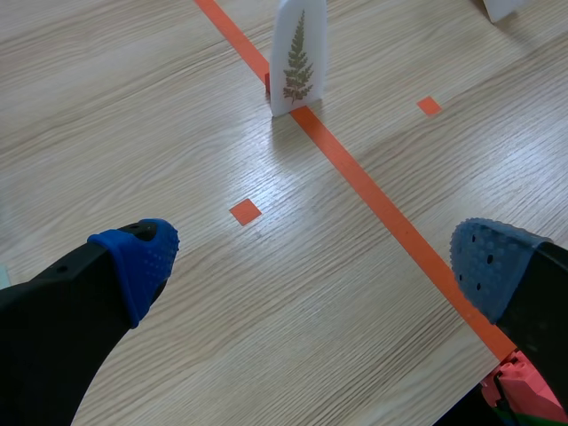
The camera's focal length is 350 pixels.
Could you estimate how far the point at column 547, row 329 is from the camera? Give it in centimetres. About 8 centimetres.
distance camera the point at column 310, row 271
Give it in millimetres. Roughly 278 millimetres.
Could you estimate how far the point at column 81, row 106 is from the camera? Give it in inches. 13 inches or so.
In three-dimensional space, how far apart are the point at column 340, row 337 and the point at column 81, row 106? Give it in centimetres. Approximately 32 centimetres.
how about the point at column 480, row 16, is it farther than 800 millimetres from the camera No.
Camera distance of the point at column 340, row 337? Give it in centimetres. Roughly 26 centimetres.
